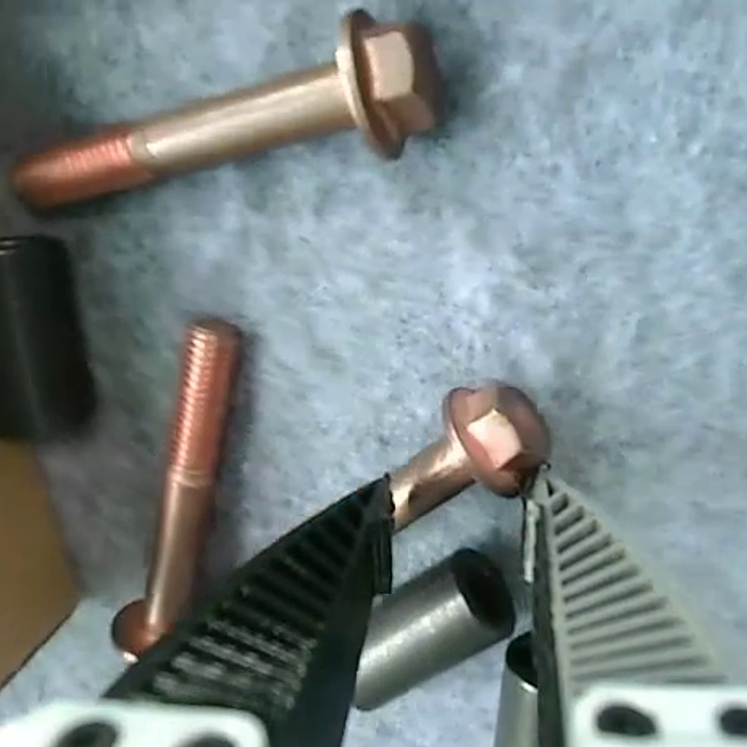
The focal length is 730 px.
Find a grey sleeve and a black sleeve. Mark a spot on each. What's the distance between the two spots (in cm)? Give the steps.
Grey sleeve: pixel (436, 626), depth ≈ 13.4 cm
Black sleeve: pixel (23, 336), depth ≈ 12.7 cm
Gap across the image ≈ 8.9 cm
Depth gap = 13.4 - 12.7 = 0.7 cm
Distance = sqrt(gap across the image^2 + depth gap^2) = sqrt(8.9^2 + 0.7^2) = 8.9 cm
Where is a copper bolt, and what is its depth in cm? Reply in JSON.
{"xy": [465, 454], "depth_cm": 12.1}
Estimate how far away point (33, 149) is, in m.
0.129
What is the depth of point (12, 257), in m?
0.123
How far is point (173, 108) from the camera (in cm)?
12.2
